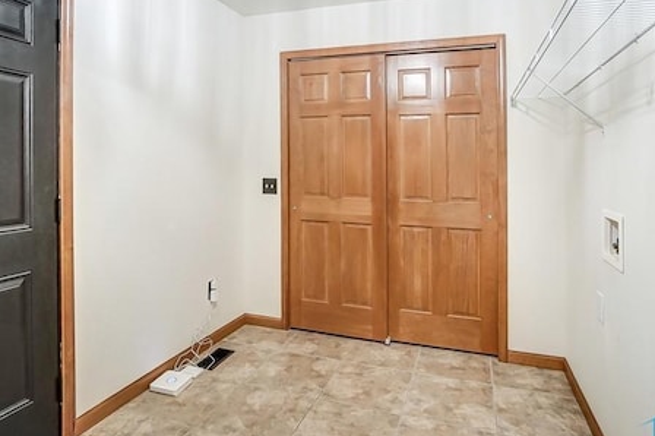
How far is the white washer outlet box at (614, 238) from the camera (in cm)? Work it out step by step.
Edges: (612, 212), (613, 267)
True span ≈ 23.7 cm
Span in the image = √((613 − 612)² + (267 − 212)²) = 55 px
Focal length ≈ 410 px
Distance = focal length × true span / span in the image = 410 × 23.7 / 55 = 176.7 cm
